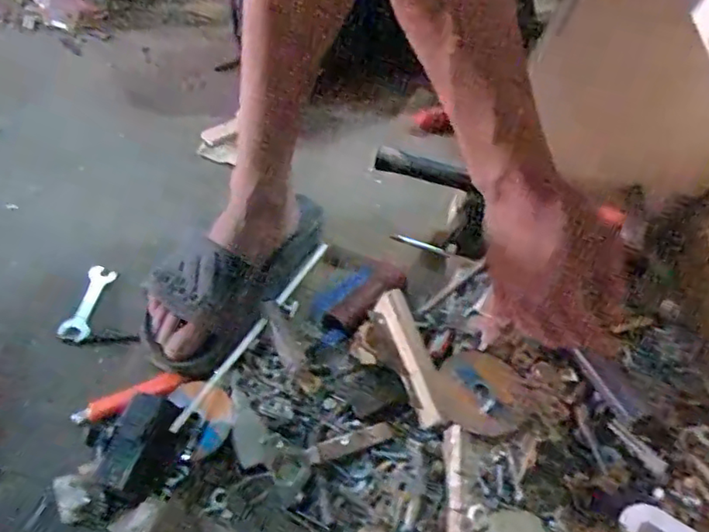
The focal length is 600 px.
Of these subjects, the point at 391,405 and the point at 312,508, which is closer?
the point at 312,508

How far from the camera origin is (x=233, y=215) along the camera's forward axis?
597 mm

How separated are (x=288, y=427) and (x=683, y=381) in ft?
1.203

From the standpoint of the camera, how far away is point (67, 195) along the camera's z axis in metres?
0.918

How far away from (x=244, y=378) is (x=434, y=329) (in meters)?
0.193

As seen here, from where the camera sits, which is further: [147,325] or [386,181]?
[386,181]

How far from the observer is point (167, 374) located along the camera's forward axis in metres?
0.559

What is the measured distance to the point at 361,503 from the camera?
49.6 centimetres

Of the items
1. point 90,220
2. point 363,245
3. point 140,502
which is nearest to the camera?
point 140,502

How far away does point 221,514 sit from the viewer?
484 mm

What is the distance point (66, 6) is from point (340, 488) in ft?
3.026

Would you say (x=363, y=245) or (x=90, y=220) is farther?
(x=90, y=220)

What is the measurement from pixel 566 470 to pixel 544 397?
0.210 ft

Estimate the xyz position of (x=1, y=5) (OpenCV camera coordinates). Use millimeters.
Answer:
(-589, -434, 991)

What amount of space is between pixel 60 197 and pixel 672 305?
841 mm

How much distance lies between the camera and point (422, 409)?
1.787 ft

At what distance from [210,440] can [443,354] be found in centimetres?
22.8

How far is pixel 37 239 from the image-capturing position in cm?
89.1

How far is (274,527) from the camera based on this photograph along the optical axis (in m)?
0.481

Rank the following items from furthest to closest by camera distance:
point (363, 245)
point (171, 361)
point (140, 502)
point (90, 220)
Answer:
1. point (90, 220)
2. point (363, 245)
3. point (171, 361)
4. point (140, 502)

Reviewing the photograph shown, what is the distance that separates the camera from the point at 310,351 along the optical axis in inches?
23.13

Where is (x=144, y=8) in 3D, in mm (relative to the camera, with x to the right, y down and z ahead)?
(-344, -420, 984)

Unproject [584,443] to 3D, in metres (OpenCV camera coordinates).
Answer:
(0.197, 0.153, 0.516)
